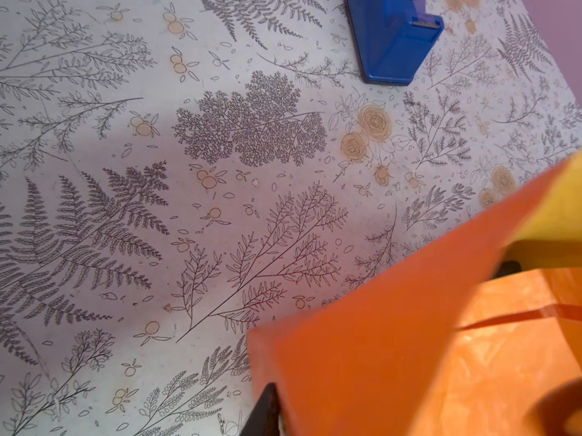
I need to center on the blue plastic tape dispenser located at (x=397, y=34). Shift left or right? -> right
What's the distance to the blue plastic tape dispenser located at (x=397, y=34) from the camera position? Round it. Write numbers in words. -> ten inches
How far is the blue plastic tape dispenser located at (x=397, y=34) displaced vertically from the end effector's aim, in the end effector frame? Round it. Write numbers in words. -> up by five inches
